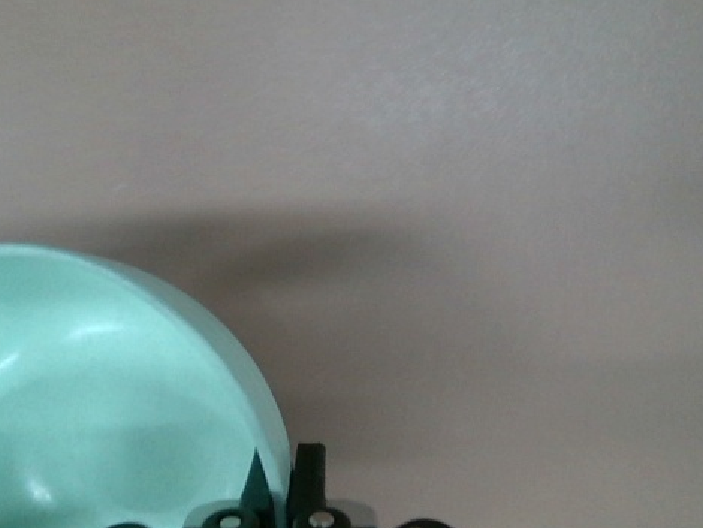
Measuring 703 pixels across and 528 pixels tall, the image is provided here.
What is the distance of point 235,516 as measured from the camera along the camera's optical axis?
0.384 ft

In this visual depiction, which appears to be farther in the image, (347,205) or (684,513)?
(684,513)

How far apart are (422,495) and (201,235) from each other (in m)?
0.142

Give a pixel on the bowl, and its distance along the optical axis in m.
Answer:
[42, 458], 0.194 m

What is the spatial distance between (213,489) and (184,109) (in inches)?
5.45

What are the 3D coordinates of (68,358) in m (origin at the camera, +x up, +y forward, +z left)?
(-0.032, 0.191, 0.096)

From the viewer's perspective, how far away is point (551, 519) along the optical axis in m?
0.248

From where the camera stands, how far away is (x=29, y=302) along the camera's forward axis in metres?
0.178

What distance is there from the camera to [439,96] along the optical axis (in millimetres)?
219

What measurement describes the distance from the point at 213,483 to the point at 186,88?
144 millimetres

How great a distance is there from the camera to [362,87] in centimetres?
21.8

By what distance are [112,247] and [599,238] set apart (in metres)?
0.191

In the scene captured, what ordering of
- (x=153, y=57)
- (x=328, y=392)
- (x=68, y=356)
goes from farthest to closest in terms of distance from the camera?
(x=328, y=392) > (x=153, y=57) > (x=68, y=356)

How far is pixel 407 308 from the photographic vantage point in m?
0.231

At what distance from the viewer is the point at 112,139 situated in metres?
0.219

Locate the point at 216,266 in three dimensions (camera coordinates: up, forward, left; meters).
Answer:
(-0.001, 0.227, 0.054)

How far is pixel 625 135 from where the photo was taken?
0.728 feet

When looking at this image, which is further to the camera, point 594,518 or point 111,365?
point 594,518
